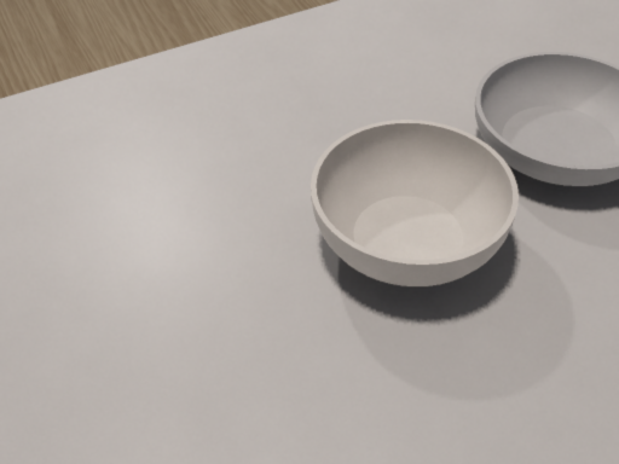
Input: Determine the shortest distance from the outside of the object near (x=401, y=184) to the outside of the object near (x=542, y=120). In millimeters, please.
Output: 20mm
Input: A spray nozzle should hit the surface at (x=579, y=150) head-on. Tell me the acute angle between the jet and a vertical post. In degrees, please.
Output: 0°
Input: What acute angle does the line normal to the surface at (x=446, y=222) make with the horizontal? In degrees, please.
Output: 90°
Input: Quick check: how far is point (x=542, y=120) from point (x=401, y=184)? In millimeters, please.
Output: 123mm
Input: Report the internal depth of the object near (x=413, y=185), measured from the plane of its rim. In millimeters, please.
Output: 41mm
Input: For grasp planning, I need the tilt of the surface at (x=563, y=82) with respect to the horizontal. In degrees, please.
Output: 52°
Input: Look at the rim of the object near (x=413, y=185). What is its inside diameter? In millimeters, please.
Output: 110mm
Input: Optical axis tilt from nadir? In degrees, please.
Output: 43°
